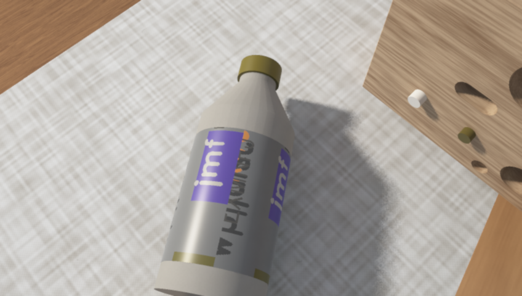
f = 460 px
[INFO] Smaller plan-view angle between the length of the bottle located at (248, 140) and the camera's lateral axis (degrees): 79 degrees
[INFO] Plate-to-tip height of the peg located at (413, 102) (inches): 0.3 inches
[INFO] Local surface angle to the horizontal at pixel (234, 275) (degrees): 28 degrees
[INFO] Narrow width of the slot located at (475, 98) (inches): 0.6 inches
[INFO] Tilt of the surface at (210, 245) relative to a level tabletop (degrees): 0 degrees
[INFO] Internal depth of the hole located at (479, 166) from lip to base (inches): 0.2 inches
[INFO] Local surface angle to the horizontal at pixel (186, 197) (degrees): 46 degrees
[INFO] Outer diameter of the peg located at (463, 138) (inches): 0.4 inches
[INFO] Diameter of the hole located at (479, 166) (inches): 0.5 inches
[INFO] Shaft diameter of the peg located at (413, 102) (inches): 0.4 inches
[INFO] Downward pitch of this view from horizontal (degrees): 67 degrees
